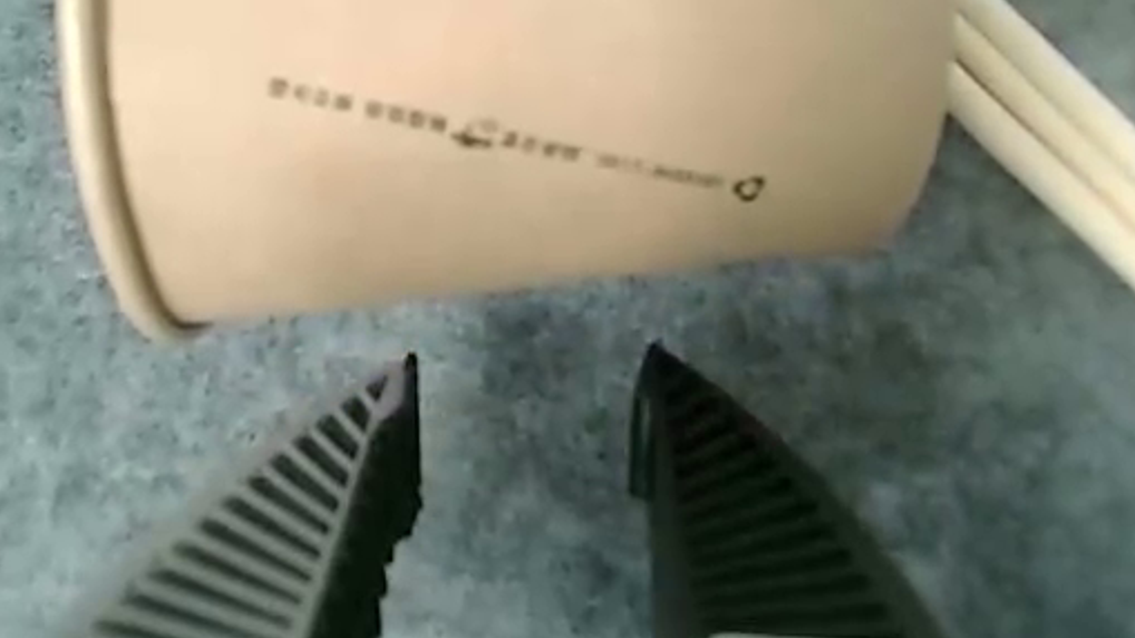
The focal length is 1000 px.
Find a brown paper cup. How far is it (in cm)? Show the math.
Position in the image: (511, 39)
Opposite edges: (56, 22), (951, 22)
Size in the image = 951 - 56 = 895 px
True size ~ 8.3 cm
Distance = focal length * true size / size in the image = 1000 * 8.3 / 895 = 9.3 cm
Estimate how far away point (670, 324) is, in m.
0.14
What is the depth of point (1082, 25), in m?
0.15
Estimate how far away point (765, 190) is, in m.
0.10
